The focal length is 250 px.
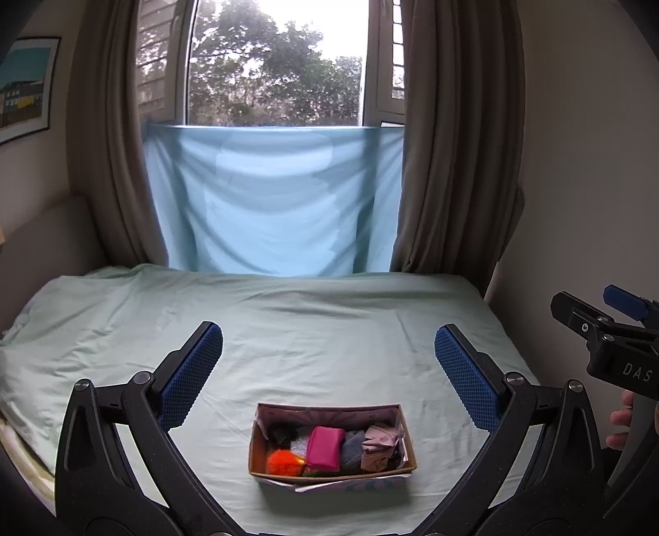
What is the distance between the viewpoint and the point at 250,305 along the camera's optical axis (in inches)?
34.52

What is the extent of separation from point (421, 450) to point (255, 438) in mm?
365

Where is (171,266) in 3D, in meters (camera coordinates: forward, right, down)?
(1.103, -0.801, 0.050)

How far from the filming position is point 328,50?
0.832 meters

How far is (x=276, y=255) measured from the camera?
1130mm

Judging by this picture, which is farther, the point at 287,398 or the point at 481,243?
the point at 481,243

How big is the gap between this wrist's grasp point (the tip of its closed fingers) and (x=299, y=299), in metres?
0.774

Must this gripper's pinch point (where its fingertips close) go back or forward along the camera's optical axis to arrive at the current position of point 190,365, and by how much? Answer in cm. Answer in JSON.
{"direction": "back", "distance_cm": 4.4}

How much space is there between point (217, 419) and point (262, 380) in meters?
0.170

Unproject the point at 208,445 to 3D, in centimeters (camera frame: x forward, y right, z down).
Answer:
(39.3, -26.6, 42.1)

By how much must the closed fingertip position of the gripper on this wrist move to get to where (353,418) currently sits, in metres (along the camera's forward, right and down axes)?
(0.327, 0.054, 0.313)

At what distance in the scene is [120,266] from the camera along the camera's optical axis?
3.165 ft

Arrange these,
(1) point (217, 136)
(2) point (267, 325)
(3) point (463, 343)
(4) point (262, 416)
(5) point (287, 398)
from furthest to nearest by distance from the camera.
(1) point (217, 136) > (2) point (267, 325) > (5) point (287, 398) > (4) point (262, 416) > (3) point (463, 343)

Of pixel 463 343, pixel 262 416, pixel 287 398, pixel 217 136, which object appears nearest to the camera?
pixel 463 343

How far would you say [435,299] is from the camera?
3.013ft

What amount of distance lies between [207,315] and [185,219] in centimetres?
54.0

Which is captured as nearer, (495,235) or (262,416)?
(262,416)

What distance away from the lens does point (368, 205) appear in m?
1.072

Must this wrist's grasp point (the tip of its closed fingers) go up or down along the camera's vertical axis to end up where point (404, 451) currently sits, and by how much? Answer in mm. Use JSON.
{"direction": "down", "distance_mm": 350}

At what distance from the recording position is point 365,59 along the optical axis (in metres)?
0.854

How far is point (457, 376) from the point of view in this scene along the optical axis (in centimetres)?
9.5

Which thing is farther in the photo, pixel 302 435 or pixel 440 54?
pixel 440 54

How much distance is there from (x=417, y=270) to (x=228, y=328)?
76.8 centimetres

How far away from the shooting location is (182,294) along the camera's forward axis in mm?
893

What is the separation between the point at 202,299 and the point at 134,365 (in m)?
0.392

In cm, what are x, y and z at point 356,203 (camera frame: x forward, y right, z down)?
(106.1, 12.1, -22.9)

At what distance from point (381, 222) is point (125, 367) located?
1.143 meters
